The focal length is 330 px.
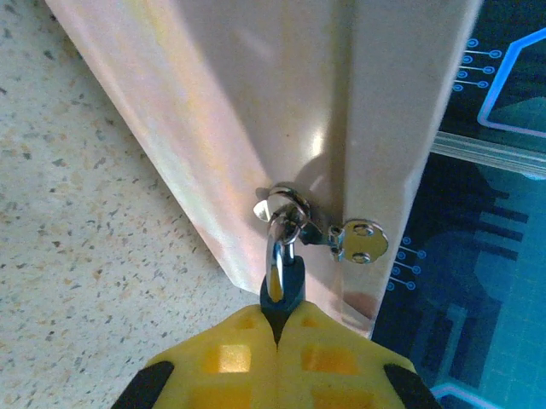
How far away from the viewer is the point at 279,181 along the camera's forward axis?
87 mm

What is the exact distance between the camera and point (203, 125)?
0.269 feet

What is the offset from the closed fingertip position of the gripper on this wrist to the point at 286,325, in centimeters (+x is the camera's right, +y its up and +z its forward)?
(0.2, 0.6, -1.5)

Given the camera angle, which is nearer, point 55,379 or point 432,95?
point 432,95

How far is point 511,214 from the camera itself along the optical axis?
714mm

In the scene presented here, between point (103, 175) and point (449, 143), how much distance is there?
0.84 metres

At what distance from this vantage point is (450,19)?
4.2 cm

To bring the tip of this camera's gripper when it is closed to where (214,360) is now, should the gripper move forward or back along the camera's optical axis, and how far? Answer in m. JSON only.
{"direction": "back", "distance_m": 0.023}

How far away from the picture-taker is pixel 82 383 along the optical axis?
0.14 metres

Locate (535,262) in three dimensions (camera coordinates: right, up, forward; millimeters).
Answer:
(534, -120, 668)

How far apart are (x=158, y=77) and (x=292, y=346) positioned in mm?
66

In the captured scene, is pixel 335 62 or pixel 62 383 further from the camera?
pixel 62 383

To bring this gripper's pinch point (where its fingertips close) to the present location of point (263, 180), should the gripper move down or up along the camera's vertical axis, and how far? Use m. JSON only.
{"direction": "up", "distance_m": 0.041}

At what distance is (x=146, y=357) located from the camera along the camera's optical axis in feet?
0.55

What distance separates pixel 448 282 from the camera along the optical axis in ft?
2.30

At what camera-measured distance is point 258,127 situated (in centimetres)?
7.5

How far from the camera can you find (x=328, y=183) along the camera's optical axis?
0.08 metres

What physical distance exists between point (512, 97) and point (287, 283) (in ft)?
2.38

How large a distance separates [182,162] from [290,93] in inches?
1.92

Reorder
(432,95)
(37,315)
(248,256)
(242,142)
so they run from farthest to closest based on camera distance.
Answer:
(248,256), (37,315), (242,142), (432,95)

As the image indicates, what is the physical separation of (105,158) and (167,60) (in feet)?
0.19

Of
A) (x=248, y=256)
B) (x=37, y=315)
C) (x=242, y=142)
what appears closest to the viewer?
(x=242, y=142)

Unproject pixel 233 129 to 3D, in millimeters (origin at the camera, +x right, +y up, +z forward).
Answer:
(-9, 18, 79)

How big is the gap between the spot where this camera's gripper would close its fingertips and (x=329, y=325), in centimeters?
2.0

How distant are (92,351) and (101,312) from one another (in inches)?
0.70

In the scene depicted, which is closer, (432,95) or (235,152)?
(432,95)

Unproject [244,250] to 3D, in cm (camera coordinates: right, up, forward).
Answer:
(-1.2, -2.0, 14.2)
